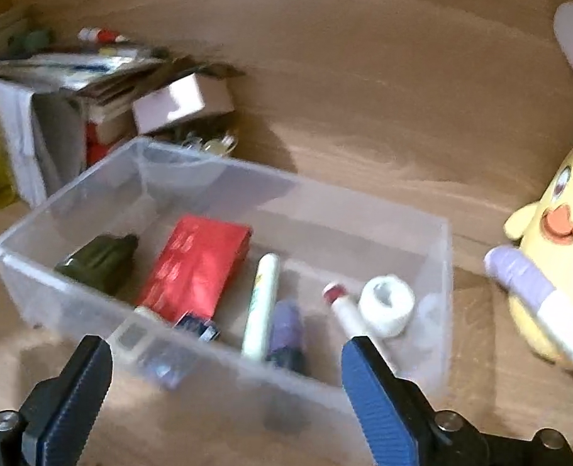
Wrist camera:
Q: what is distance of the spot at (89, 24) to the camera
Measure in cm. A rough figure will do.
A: It's 37 cm away.
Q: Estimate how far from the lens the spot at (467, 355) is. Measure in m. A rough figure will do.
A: Looks like 0.25 m.
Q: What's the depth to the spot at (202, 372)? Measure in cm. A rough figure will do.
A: About 17 cm from the camera.
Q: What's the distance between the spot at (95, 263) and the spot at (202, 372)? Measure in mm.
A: roughly 107 mm
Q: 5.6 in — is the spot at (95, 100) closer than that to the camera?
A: no
